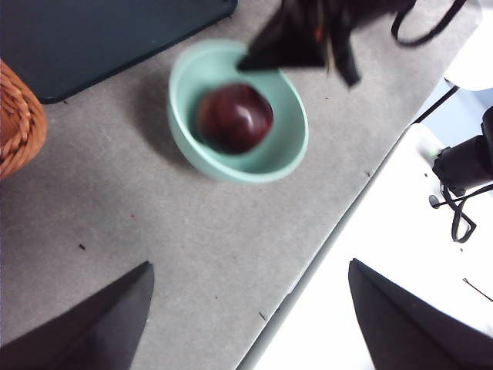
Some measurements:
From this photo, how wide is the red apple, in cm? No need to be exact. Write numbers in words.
Six centimetres.
